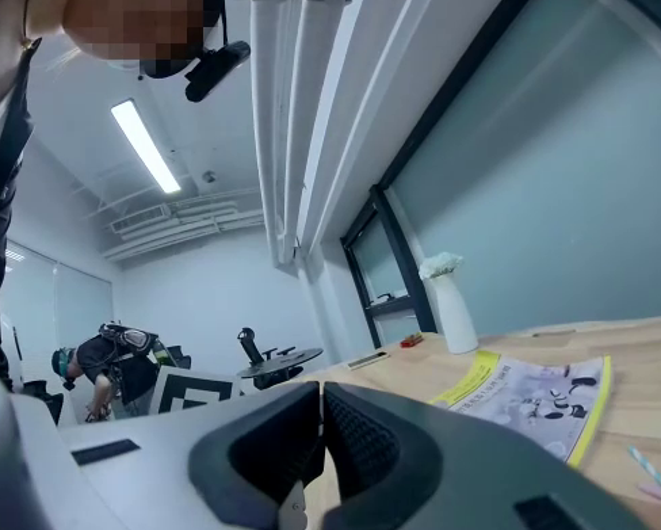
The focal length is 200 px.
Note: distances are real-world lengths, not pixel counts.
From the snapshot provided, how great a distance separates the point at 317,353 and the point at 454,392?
1.352 meters

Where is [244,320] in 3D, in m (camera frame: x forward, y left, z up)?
(2.666, 1.211, -0.768)

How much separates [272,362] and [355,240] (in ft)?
4.604

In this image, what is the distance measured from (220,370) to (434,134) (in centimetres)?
326.4

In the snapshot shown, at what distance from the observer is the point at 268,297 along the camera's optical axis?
2.860 m

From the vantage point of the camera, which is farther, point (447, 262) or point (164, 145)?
point (164, 145)

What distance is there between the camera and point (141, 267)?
252.2 centimetres

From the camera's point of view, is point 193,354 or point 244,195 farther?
point 244,195

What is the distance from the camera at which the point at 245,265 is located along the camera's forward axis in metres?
2.953

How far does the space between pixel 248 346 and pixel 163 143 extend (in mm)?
2502

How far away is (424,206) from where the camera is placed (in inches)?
45.32

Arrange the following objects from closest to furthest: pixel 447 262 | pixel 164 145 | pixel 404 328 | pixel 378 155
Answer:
pixel 447 262 < pixel 378 155 < pixel 404 328 < pixel 164 145

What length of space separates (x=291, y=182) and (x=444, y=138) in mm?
1026

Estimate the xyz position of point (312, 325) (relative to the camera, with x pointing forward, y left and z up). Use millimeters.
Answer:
(2837, 262, -874)

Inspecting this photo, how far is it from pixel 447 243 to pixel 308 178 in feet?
3.631

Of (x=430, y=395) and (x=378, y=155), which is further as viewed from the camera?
(x=378, y=155)

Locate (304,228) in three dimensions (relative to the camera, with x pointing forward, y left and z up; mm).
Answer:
(2264, 293, 410)

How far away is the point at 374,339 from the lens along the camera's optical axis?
6.490ft

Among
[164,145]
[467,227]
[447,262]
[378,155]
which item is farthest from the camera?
[164,145]

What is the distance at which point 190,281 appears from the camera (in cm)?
266.6

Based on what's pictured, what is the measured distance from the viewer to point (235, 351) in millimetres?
2487

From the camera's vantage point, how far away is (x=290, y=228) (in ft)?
6.962

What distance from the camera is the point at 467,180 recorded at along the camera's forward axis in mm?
836
